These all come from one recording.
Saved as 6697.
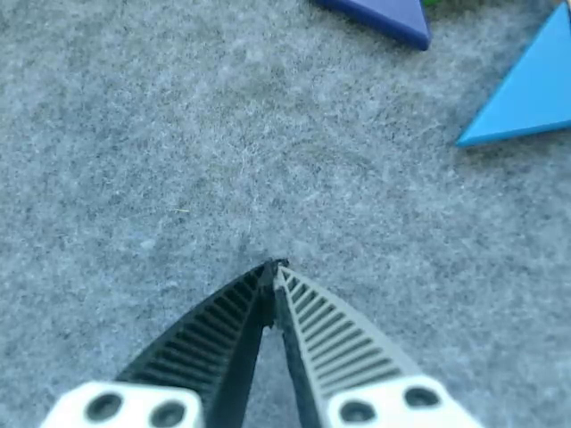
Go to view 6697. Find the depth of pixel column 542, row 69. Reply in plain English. The camera is separated from pixel column 542, row 69 by 0.11 m.
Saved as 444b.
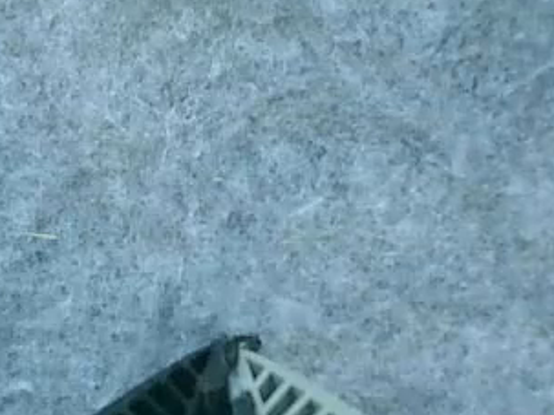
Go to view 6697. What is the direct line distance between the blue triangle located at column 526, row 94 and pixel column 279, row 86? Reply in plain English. The vector from the blue triangle located at column 526, row 94 to pixel column 279, row 86 has a length of 0.08 m.
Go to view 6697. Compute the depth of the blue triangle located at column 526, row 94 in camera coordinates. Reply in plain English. Looking through the camera, the blue triangle located at column 526, row 94 is about 0.11 m away.
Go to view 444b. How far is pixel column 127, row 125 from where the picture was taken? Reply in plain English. From where the picture was taken, pixel column 127, row 125 is about 0.15 m away.
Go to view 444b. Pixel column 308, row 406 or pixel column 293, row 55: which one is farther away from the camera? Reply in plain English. When pixel column 308, row 406 and pixel column 293, row 55 are compared by camera distance, the farther is pixel column 293, row 55.
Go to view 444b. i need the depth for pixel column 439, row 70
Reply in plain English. Pixel column 439, row 70 sits 0.14 m from the camera.
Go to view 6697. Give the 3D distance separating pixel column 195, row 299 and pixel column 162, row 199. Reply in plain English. Straight-line distance, pixel column 195, row 299 to pixel column 162, row 199: 0.04 m.
